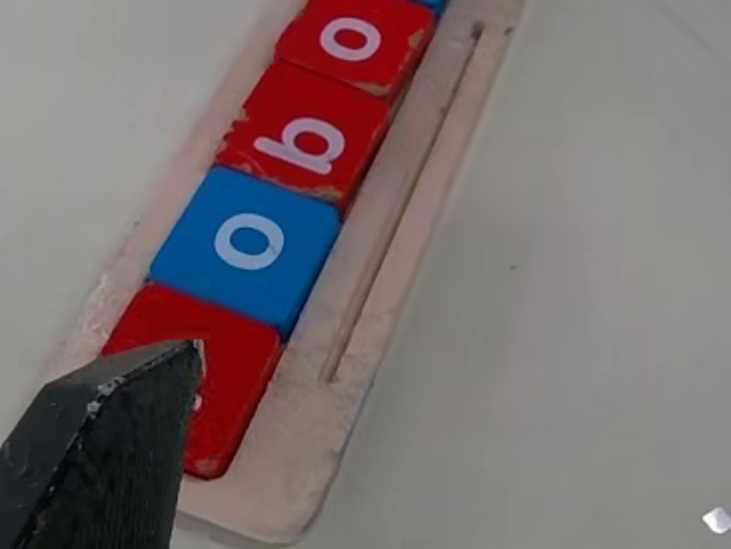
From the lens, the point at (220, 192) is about 17 cm away.
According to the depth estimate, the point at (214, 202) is 17 cm from the camera.
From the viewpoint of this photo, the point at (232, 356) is 15 cm away.
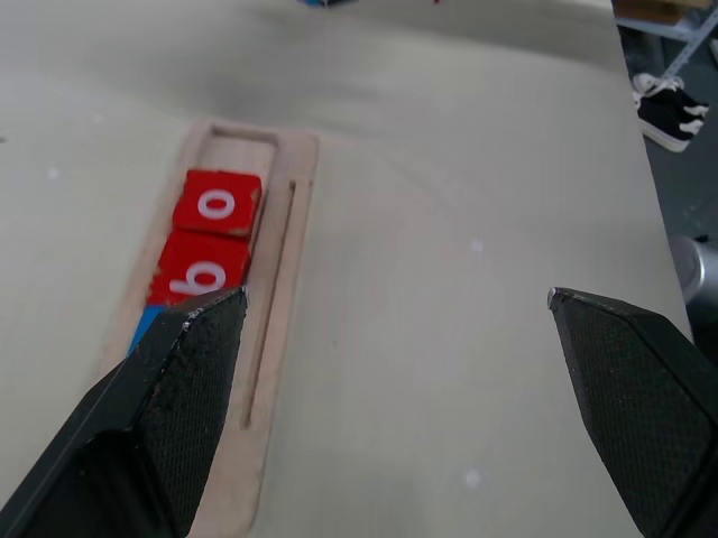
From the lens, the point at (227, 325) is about 9 cm away.
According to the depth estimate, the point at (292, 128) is 22 cm from the camera.
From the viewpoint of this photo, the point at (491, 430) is 16 cm away.
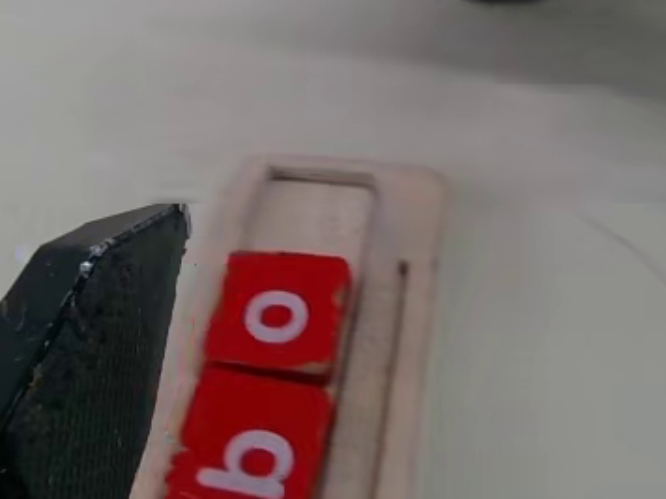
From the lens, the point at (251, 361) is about 17 cm away.
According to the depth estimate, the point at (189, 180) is 22 cm from the camera.
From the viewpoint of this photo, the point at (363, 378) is 18 cm away.
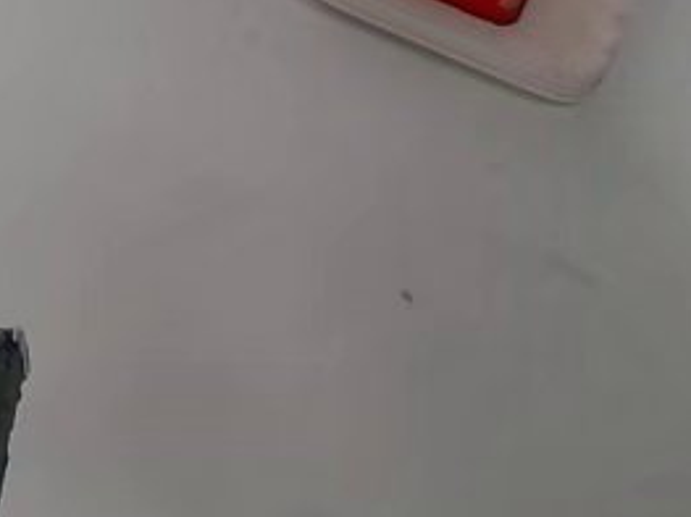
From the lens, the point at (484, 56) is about 19 cm away.
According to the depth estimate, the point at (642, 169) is 18 cm from the camera.
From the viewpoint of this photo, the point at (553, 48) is 19 cm away.
